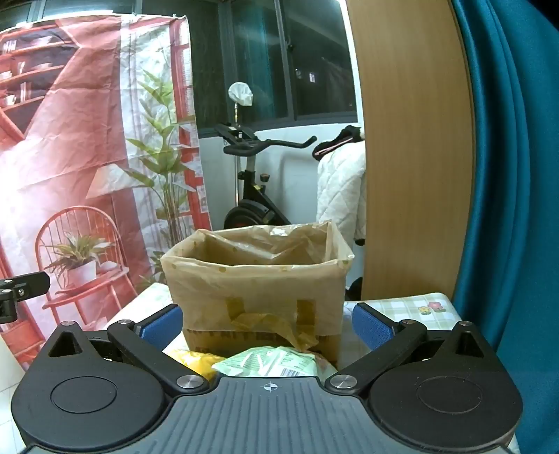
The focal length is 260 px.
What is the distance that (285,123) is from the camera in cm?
162.3

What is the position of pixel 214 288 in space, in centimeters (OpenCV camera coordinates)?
(-8.4, 7.0, 40.4)

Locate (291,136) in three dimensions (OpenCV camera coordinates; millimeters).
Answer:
(147, -665, 1502)

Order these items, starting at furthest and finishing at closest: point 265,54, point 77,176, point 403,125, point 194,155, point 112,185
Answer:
1. point 265,54
2. point 194,155
3. point 112,185
4. point 77,176
5. point 403,125

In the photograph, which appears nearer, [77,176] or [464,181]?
[464,181]

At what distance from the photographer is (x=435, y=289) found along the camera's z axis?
66.1cm

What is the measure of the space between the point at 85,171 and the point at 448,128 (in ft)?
4.11

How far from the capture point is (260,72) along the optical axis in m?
1.64

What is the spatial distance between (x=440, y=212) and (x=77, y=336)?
2.458 feet

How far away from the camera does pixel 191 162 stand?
1234 millimetres

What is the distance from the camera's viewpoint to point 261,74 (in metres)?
1.64

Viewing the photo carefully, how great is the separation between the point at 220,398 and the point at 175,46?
146.4cm

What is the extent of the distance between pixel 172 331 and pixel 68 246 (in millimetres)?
1080

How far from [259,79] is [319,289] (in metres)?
1.83

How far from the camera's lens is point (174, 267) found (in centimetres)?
40.9

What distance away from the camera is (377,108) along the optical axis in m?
0.60

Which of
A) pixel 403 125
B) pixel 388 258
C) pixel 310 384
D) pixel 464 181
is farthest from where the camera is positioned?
pixel 388 258

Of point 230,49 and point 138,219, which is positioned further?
point 230,49

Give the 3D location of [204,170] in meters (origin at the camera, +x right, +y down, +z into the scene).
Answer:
(-0.430, -0.501, 1.697)

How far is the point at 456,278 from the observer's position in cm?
60.5

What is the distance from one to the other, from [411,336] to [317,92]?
168.5cm

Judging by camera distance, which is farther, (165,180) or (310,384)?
(165,180)

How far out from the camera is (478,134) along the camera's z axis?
17.20 inches
